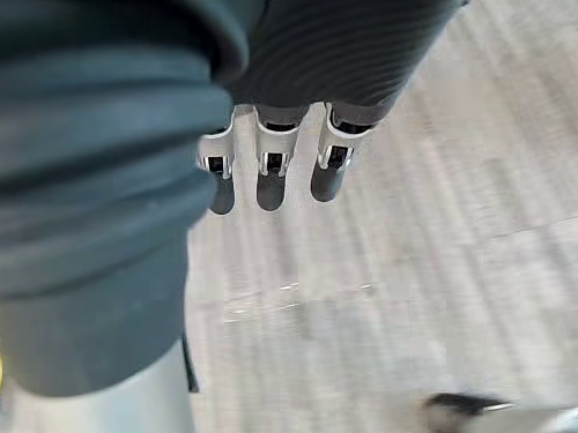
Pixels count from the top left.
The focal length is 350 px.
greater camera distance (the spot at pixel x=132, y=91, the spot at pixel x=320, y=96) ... spot at pixel x=320, y=96
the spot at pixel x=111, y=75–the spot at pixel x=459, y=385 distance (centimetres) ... 59
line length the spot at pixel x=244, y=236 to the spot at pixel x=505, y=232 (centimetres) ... 43
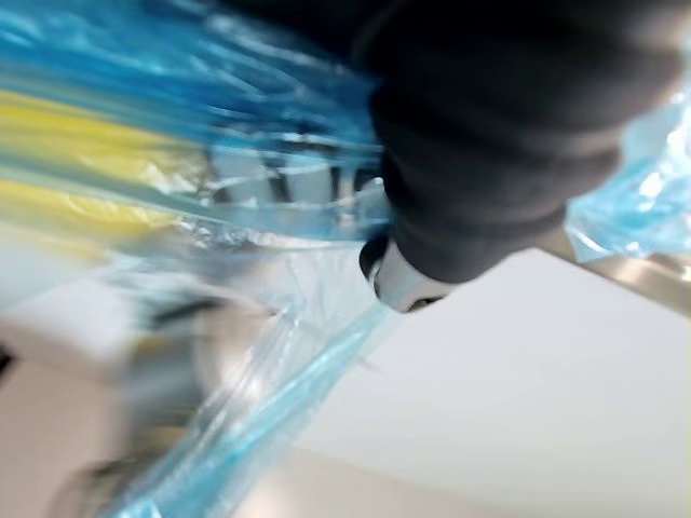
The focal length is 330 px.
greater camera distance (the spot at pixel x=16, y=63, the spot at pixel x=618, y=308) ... spot at pixel x=618, y=308
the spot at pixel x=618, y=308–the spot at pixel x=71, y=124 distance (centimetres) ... 36
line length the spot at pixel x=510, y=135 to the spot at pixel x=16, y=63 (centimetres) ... 14
